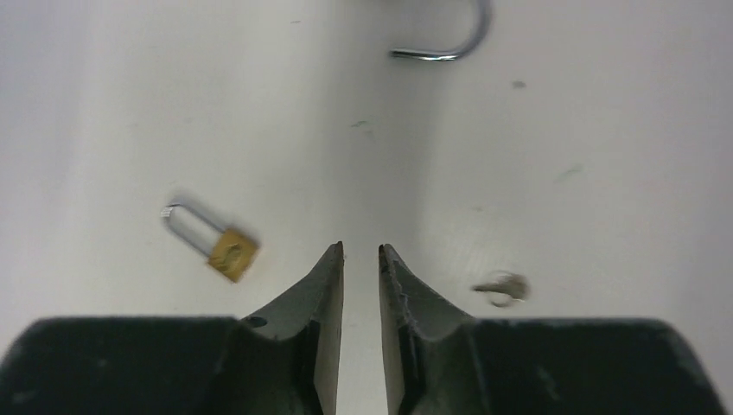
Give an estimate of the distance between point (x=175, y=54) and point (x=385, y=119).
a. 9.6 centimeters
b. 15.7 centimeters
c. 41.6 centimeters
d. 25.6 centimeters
b
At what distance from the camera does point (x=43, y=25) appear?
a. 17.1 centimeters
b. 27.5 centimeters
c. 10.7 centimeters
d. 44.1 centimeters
b
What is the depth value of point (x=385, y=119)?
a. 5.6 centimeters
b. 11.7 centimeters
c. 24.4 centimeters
c
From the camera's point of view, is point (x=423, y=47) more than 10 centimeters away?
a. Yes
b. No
a
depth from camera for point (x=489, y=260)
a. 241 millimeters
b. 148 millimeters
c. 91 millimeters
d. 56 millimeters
a
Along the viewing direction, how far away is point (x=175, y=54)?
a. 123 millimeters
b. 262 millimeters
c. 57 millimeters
b
